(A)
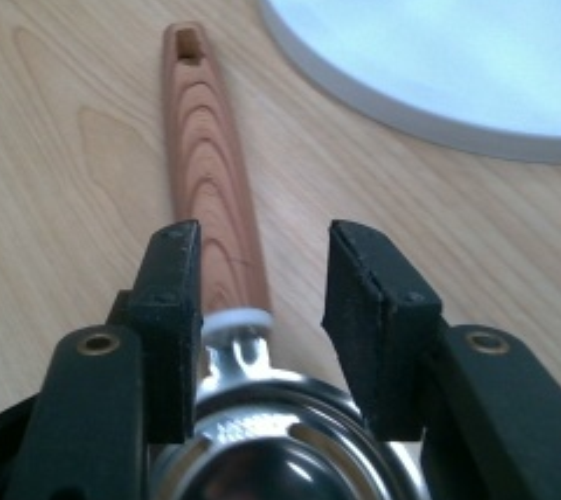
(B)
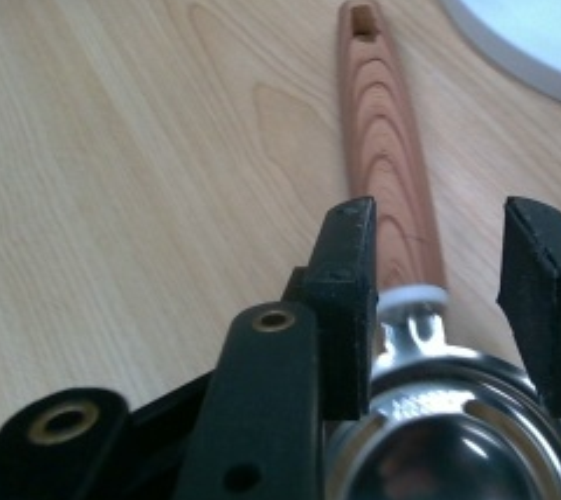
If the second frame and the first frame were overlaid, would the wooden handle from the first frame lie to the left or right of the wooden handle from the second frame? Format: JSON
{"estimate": "left"}
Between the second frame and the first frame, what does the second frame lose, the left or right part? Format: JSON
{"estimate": "right"}
